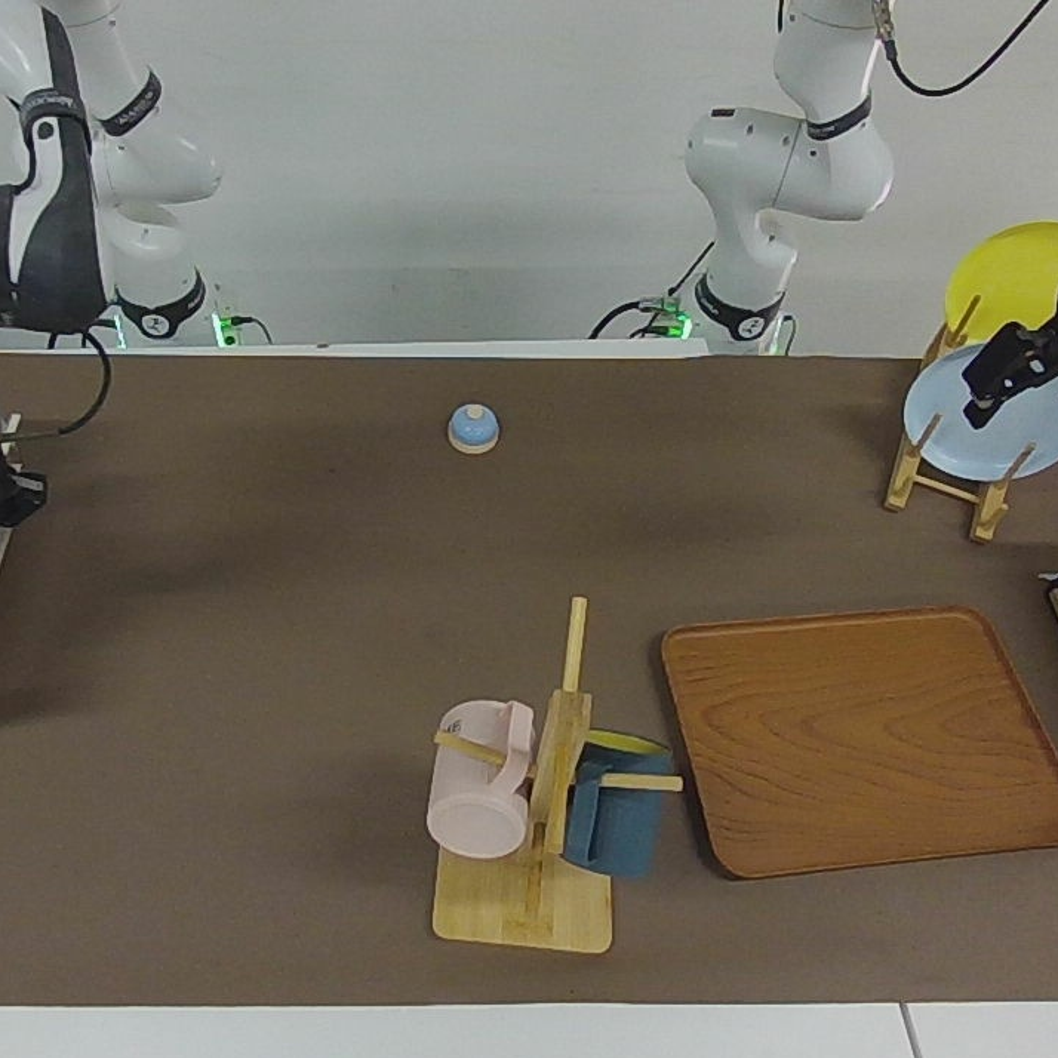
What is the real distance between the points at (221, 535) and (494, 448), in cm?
35.0
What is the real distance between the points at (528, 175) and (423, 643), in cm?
110.1
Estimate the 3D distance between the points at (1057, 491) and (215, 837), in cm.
106.6
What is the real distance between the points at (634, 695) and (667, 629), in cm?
8.9
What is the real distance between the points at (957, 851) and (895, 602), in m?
0.277
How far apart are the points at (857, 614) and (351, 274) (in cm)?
126.8
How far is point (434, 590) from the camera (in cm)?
102.6
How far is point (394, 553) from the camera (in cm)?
105.6
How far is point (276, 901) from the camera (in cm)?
83.2
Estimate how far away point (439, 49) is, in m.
1.524
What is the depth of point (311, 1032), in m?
0.770
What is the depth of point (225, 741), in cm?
92.1
